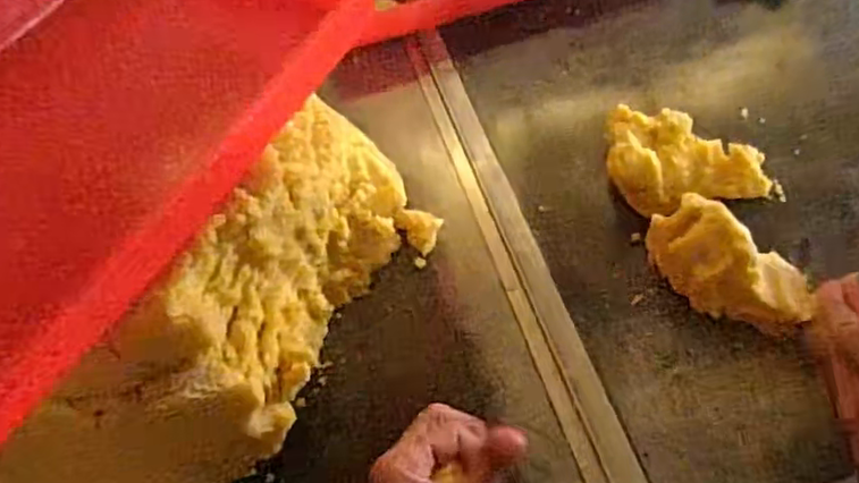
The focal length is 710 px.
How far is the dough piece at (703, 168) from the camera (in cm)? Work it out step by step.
Edge pixels: (604, 161), (765, 161)
Physical size ≈ 13.0 cm
Apparent size = 765 − 604 = 161 px
Depth = focal length × physical size / apparent size = 710 × 13.0 / 161 = 57.3 cm
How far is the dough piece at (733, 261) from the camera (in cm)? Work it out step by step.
Edge pixels: (657, 214), (792, 332)
Physical size ≈ 12.6 cm
Apparent size = √((792 − 657)² + (332 − 214)²) = 179 px
Depth = focal length × physical size / apparent size = 710 × 12.6 / 179 = 50.0 cm
